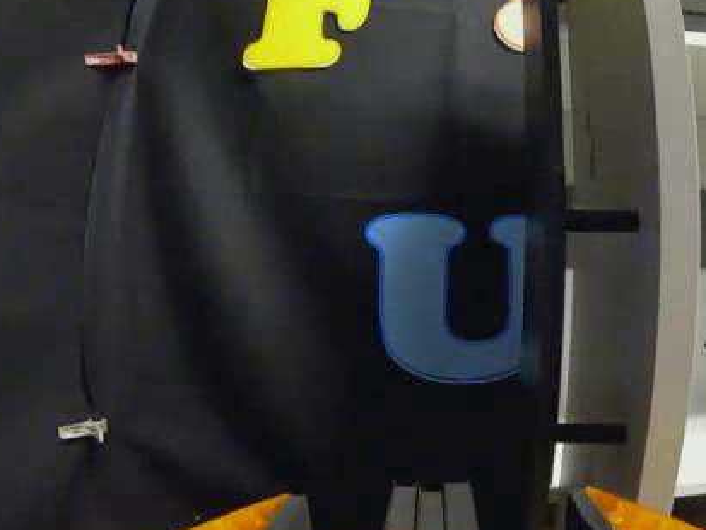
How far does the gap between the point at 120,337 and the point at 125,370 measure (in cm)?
6.7

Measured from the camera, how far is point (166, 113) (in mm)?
898

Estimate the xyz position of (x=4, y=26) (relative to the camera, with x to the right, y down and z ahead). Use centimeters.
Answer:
(-53.9, -38.4, 62.0)

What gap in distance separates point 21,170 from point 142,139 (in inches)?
9.87

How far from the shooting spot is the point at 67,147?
81.3 centimetres

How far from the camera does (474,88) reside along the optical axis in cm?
88.5

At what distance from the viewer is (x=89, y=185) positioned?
34.57 inches

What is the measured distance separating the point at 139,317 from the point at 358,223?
428 mm

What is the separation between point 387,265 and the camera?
0.899m

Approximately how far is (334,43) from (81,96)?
46.0 centimetres

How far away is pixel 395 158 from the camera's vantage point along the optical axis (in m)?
0.894

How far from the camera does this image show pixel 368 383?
907mm

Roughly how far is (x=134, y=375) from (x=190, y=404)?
0.386 feet

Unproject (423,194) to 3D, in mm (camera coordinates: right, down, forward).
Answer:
(115, -133, 892)

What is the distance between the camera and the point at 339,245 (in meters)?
0.903

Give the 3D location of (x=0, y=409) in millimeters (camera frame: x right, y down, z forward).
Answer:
(-532, 243, 665)

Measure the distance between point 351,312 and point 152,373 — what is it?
380mm

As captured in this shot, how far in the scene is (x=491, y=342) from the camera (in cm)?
89.2
